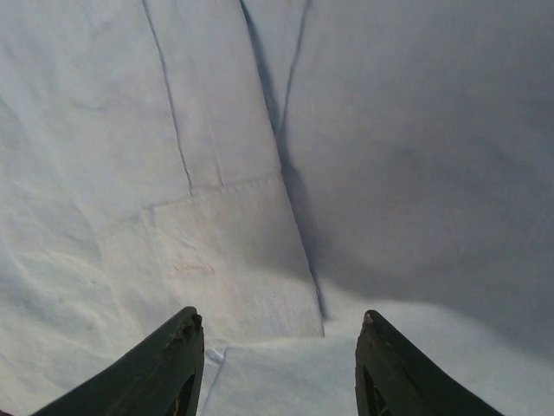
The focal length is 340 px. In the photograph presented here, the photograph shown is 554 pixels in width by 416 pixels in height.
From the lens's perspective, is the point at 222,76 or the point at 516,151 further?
the point at 222,76

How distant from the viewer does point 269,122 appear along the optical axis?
11.5cm

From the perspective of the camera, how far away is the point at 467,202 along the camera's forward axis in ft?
0.322

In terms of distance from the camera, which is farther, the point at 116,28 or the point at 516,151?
the point at 116,28

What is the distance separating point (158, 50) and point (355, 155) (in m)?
0.081

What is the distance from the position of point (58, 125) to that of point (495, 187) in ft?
0.566

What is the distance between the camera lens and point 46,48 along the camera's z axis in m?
0.144

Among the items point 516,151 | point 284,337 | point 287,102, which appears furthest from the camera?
point 284,337

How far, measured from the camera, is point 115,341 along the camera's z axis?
0.547 ft

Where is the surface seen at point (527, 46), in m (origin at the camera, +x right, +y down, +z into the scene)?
(0.064, -0.041, 0.085)

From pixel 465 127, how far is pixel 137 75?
11.6 centimetres

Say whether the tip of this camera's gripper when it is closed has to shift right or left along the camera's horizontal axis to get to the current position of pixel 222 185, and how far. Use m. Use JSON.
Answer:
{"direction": "left", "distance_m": 0.022}

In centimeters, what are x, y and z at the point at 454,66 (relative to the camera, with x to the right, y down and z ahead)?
(4.9, -3.8, 9.2)

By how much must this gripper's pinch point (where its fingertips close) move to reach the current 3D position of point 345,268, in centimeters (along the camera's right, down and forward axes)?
(2.2, -1.1, 2.1)

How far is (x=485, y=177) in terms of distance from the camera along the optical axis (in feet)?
0.312

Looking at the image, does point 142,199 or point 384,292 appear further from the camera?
point 142,199

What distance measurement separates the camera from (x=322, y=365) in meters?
0.128

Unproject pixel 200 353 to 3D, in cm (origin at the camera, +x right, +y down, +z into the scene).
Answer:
(-2.2, 4.3, 9.9)

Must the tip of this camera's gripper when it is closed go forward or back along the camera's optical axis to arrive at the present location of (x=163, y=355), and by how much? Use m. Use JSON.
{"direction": "back", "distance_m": 0.029}

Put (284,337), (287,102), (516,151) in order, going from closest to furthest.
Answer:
(516,151), (287,102), (284,337)

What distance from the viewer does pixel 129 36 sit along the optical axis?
0.127 meters

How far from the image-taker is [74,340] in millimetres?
178

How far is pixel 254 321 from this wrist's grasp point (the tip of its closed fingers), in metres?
0.043

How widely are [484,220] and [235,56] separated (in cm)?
9.4

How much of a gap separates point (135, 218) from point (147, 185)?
0.017m

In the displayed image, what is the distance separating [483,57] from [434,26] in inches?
0.61

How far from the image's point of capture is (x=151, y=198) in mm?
140
